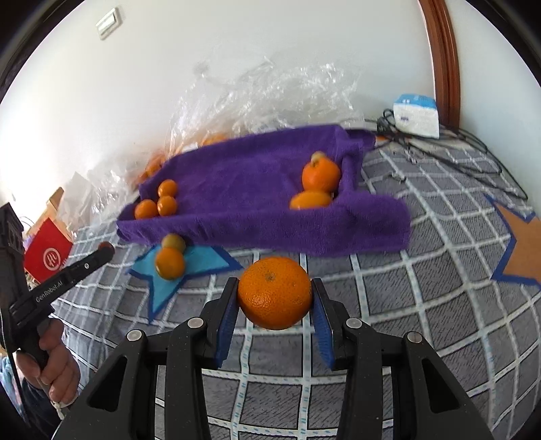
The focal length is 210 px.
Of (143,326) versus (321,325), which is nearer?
(321,325)

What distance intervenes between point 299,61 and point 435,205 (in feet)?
1.33

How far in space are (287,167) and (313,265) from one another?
6.31 inches

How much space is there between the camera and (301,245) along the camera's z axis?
17.7 cm

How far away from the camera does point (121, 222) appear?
0.826 ft

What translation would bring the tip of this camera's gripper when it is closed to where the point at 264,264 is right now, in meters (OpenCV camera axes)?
(-0.006, -0.019, -0.020)

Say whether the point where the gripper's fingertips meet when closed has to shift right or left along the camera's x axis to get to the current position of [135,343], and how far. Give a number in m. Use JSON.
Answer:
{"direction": "left", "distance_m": 0.054}

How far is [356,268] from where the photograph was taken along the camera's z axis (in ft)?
0.51

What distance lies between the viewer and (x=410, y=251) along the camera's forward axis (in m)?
0.15

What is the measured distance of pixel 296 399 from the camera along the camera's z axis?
0.10 meters

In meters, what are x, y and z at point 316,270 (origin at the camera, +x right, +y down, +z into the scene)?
(0.034, 0.032, 0.165)

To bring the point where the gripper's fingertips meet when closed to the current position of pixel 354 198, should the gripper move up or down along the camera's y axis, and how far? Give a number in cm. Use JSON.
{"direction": "up", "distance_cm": 6.2}

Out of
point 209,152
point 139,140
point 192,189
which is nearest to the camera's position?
point 192,189

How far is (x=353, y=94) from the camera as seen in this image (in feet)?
1.07

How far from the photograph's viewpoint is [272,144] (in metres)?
0.33

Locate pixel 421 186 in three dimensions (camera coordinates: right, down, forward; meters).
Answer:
(0.168, -0.050, 0.191)

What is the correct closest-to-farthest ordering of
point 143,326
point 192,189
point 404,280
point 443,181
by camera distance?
1. point 404,280
2. point 143,326
3. point 443,181
4. point 192,189

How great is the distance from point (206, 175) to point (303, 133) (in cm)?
17.7

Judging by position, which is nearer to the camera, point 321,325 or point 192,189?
point 321,325

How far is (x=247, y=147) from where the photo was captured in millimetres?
340

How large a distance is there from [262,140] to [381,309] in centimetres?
30.5

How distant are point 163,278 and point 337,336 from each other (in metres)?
0.18

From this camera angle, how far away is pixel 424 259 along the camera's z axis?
0.442ft

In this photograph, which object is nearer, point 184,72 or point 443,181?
point 443,181

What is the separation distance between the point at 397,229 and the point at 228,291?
0.441ft

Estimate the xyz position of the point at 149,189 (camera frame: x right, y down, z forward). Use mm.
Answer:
(-222, -74, 318)

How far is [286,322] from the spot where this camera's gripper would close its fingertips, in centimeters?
3.5
